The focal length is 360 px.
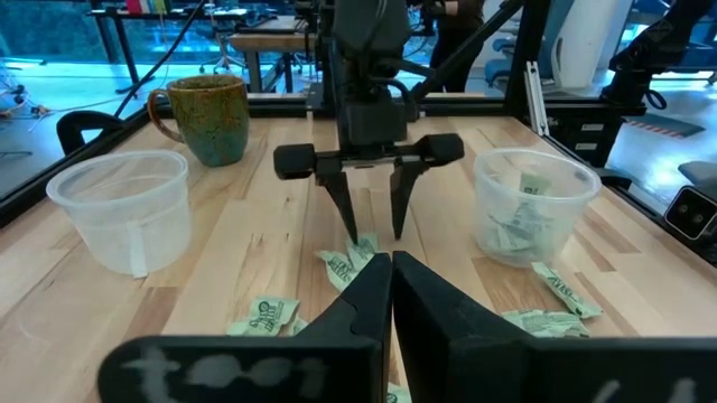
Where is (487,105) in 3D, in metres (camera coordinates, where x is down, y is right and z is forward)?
(-0.215, 0.273, 0.778)

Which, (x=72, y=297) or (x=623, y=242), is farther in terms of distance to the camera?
(x=623, y=242)

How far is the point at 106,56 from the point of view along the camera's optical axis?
4082 mm

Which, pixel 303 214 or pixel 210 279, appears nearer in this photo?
pixel 210 279

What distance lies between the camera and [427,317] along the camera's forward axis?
6.9 cm

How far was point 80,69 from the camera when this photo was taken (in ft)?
13.769

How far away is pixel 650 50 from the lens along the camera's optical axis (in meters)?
0.702

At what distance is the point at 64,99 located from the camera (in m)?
3.459

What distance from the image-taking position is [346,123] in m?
0.329

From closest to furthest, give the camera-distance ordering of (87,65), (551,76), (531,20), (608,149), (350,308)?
(350,308)
(531,20)
(608,149)
(551,76)
(87,65)

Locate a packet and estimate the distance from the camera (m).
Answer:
[348, 263], 0.349 m

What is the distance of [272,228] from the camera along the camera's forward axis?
406mm

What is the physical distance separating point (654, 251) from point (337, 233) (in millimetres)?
340

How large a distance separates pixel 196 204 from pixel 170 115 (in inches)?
15.67

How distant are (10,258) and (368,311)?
0.450 m

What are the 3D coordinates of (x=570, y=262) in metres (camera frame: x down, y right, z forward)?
(0.058, 0.212, 0.363)

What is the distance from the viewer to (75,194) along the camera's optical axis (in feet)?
1.025

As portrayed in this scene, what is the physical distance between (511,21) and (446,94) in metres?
0.222
